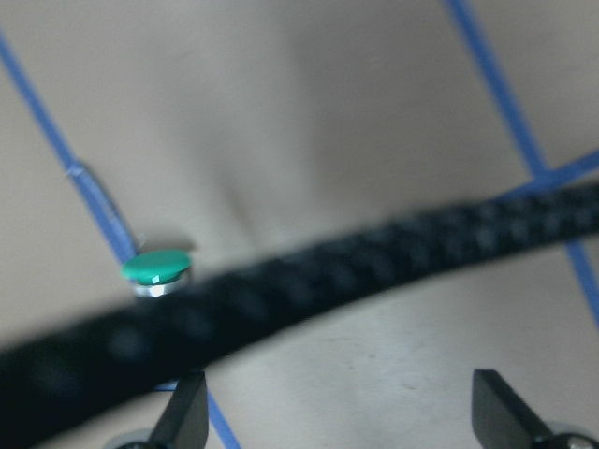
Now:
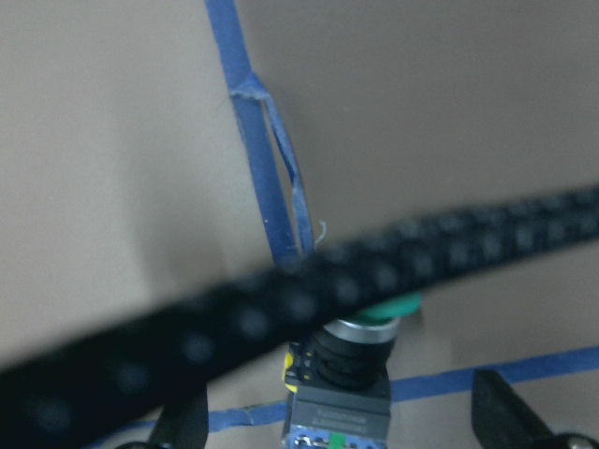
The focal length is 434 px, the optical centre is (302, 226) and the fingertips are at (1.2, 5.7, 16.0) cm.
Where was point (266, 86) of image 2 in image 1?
[82, 164]
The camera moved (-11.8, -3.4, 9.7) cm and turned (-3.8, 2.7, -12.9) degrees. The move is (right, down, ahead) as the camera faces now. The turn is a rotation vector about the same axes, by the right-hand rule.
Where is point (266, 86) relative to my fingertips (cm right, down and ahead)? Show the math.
Same point in image 1: (82, 164)
Lens distortion: small
Corrected for the turn = (82, 164) rotated by (3.8, -2.7, 12.9) degrees = (76, 80)
Parallax in x = 76 - 266 = -190 px
Pixels from centre = 76 - 302 = -226 px
Depth = (focal length * move right - pixels from centre * move ahead) / parallax = (434 * (-11.8) - (-226) * 9.7) / (-190) = (-5121.2 - (-2192.2)) / (-190) = -2929 / (-190) = 15.4 cm
Right of the camera = (x - centre x) * depth / focal length = (266 - 302) * 15.4 / 434 = -1.3 cm
Down from the camera = (y - centre y) * depth / focal length = (86 - 226) * 15.4 / 434 = -5.0 cm
Offset = (right, down, depth) - fingertips = (-1.3, -5.0, 15.4) - (1.2, 5.7, 16.0) = (-2.5, -10.7, -0.6) cm
Would closing now pinch that exact spot? no
